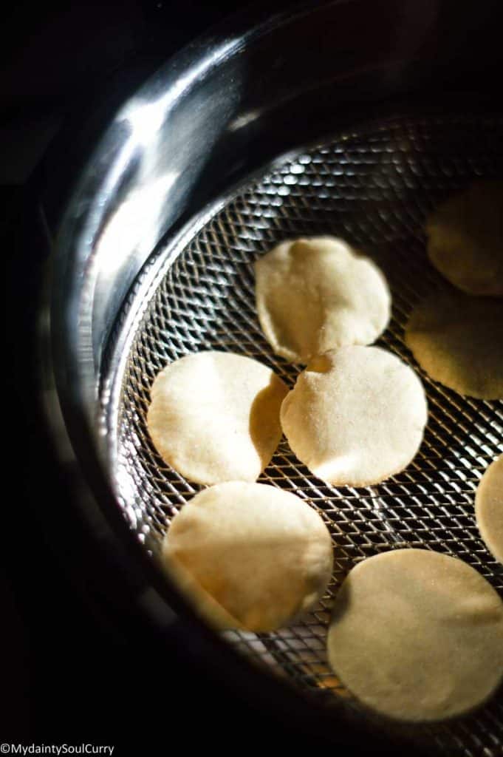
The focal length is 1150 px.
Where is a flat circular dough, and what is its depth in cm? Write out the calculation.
Position in the image: (250, 554)
Endpoints: (168, 528), (327, 581)
Span in pixels = √((327 − 168)² + (581 − 528)²) = 168 px
True span ≈ 4.9 cm
Distance = focal length × true span / span in pixels = 1150 × 4.9 / 168 = 33.5 cm
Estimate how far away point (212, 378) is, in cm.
37.1
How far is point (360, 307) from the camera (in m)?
0.39
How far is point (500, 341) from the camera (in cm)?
38.9
